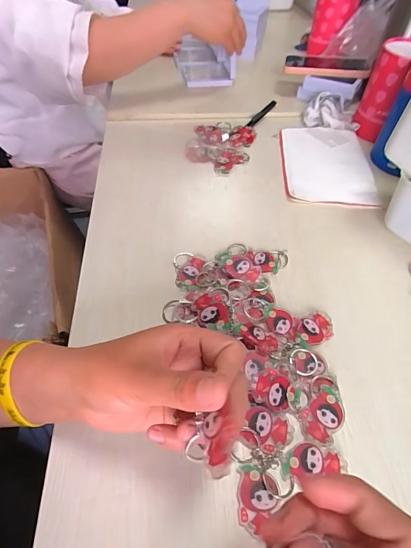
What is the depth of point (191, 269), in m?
0.358
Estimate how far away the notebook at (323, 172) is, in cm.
49.7
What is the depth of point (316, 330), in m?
0.313
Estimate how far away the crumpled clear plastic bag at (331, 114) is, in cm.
56.4
